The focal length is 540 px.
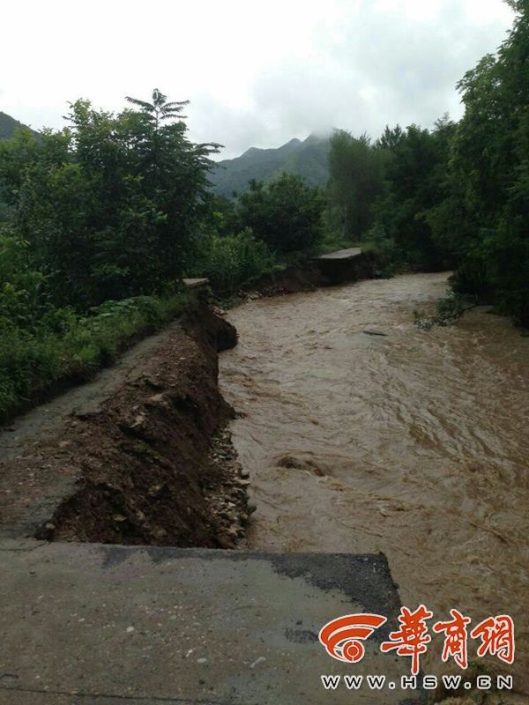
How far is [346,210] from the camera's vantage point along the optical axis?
39625 mm

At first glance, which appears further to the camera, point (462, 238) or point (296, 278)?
point (296, 278)

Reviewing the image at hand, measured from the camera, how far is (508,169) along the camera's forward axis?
463 inches

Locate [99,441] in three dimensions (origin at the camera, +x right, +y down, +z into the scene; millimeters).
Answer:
(-1381, 748, 4488)

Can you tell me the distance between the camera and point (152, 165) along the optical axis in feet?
33.3

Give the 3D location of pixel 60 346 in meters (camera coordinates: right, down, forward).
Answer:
(-2.37, -0.07, 6.23)

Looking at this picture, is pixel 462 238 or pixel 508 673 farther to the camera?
pixel 462 238

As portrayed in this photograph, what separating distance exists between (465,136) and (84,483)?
489 inches

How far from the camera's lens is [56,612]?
238 cm

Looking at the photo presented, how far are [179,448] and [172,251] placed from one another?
5768 mm

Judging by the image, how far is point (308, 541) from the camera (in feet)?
15.7

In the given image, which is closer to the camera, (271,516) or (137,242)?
(271,516)

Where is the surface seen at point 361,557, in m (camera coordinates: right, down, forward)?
(0.50, 1.05, 2.76)

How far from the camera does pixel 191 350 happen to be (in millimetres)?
8258

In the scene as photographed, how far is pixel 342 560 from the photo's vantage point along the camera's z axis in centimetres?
273

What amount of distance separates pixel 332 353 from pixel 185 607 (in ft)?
31.9

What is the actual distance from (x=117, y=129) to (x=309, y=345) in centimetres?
612

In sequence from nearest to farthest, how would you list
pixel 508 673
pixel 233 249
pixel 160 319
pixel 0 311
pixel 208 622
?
pixel 208 622, pixel 508 673, pixel 0 311, pixel 160 319, pixel 233 249

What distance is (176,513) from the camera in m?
4.20

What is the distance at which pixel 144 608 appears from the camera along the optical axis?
239 centimetres

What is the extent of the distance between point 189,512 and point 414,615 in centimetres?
235

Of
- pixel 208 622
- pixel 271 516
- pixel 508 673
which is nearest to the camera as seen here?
pixel 208 622

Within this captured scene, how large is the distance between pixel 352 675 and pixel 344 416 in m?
6.10
